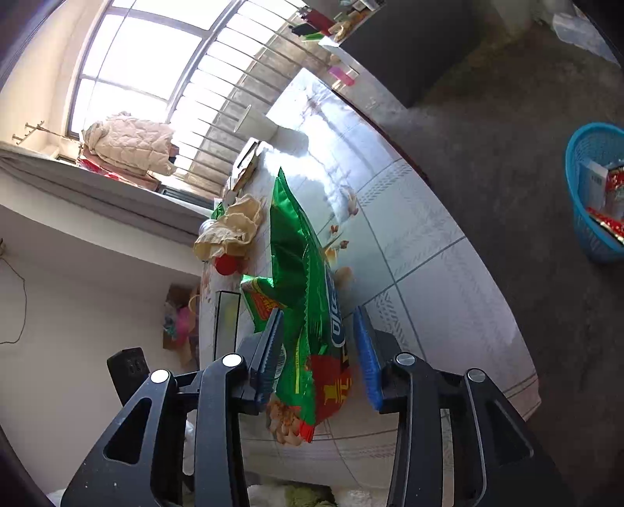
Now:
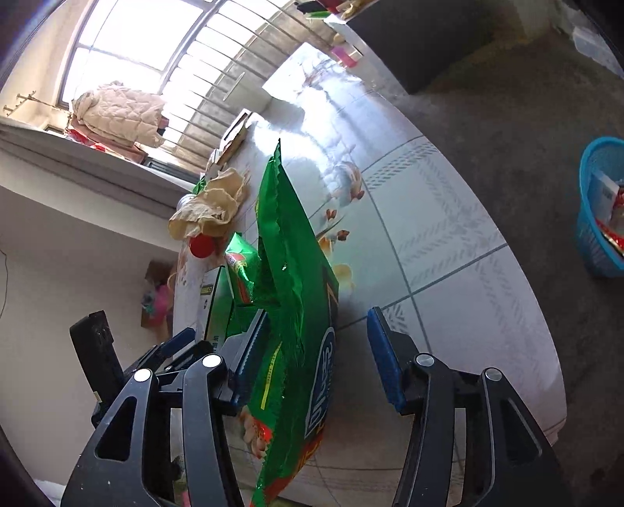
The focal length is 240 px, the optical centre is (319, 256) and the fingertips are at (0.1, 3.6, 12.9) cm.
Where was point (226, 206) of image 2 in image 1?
[246, 228]
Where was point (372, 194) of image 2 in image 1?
[364, 210]
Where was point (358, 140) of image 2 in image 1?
[354, 164]
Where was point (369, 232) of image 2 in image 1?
[363, 239]
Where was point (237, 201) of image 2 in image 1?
[255, 223]
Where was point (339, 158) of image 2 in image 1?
[338, 182]
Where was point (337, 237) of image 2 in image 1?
[340, 246]
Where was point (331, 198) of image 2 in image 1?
[334, 216]
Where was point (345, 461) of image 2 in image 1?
[356, 429]
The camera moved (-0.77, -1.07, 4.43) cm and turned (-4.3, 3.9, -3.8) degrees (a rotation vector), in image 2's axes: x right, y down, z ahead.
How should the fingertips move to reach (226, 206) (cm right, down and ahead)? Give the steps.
Match in image 1: (246, 228)
Lens distortion: small
With the camera's turn undone = (246, 228) rotated by (4.3, -3.9, 3.8) degrees = (229, 203)
Disparity in x = 229 - 226 = 3 px, too small to triangulate
Estimated depth ≈ 32.5 cm
Right of the camera ≈ -13.5 cm
Down from the camera ≈ -7.3 cm
Offset = (right, down, depth) - fingertips = (-13.5, -7.3, 32.5) - (0.1, 3.6, 12.9) = (-13.6, -10.9, 19.6) cm
Between the fingers? no
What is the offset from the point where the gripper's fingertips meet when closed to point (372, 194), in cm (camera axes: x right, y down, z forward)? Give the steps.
Match in image 1: (364, 210)
Lens distortion: small
With the camera's turn undone = (364, 210) rotated by (4.3, -3.9, 3.8) degrees = (351, 194)
Disparity in x = 351 - 372 = -21 px
Pixels from centre = 351 - 319 = 32 px
Depth = (focal length · move right - pixels from centre · move ahead) / disparity = (240 · (-0.77) - 32 · 4.43) / (-21) = (-184.8 - 141.76) / (-21) = -326.56 / (-21) = 15.6 cm
Right of the camera ≈ 3.6 cm
Down from the camera ≈ -4.2 cm
Offset = (right, down, depth) - fingertips = (3.6, -4.2, 15.6) - (0.1, 3.6, 12.9) = (3.5, -7.8, 2.7) cm
Between the fingers? no
